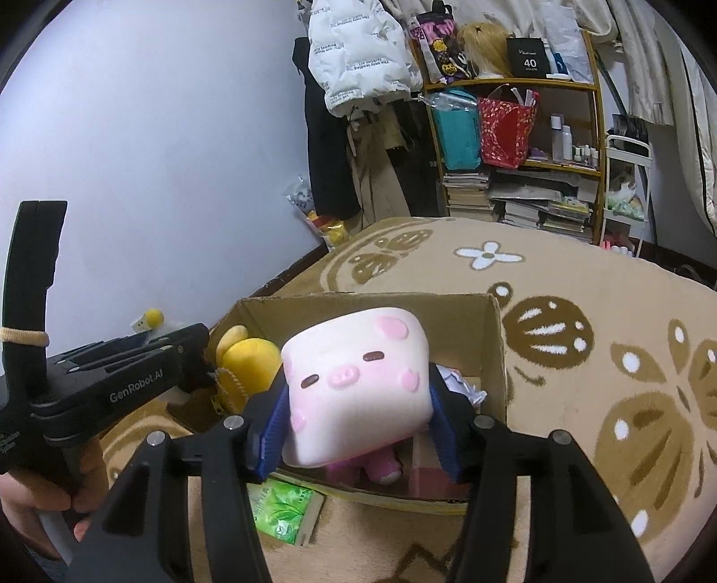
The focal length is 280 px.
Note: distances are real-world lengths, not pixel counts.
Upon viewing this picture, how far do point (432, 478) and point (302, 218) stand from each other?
1.29m

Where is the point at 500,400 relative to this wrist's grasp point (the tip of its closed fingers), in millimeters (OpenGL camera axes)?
(79, -21, -4)

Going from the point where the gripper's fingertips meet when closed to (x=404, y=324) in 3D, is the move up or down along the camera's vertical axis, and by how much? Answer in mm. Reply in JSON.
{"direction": "up", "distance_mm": 25}

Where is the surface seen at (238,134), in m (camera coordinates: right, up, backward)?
(-0.503, 0.688, -0.940)

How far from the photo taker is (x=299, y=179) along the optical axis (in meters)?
1.19

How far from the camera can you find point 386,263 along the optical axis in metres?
0.48

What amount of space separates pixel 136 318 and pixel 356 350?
3.805 ft

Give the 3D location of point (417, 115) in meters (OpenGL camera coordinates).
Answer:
(0.268, 0.814, -1.026)

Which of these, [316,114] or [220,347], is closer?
[220,347]

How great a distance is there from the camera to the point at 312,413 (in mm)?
91

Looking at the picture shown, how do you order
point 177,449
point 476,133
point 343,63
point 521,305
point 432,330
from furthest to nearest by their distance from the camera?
point 476,133
point 343,63
point 521,305
point 432,330
point 177,449

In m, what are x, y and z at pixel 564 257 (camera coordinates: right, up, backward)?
(0.334, 0.066, -0.352)

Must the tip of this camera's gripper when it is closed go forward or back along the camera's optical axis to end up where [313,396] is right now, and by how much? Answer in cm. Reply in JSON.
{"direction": "back", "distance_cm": 3.6}

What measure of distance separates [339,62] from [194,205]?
754 millimetres

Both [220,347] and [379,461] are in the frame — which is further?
[220,347]

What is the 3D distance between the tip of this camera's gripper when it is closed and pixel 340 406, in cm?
4.0

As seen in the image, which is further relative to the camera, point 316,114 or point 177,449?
point 316,114

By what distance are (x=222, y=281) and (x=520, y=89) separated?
54.51 inches

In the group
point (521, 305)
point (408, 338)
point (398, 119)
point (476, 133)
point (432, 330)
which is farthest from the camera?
point (398, 119)

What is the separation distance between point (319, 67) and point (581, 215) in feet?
3.54

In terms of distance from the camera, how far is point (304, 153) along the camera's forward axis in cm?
117.4

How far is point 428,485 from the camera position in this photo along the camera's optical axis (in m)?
0.15

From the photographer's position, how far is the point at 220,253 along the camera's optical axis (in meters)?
1.06

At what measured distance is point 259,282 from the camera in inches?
48.93

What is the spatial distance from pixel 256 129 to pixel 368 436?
126.6cm

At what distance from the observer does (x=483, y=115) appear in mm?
732

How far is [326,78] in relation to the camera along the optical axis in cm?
65.9
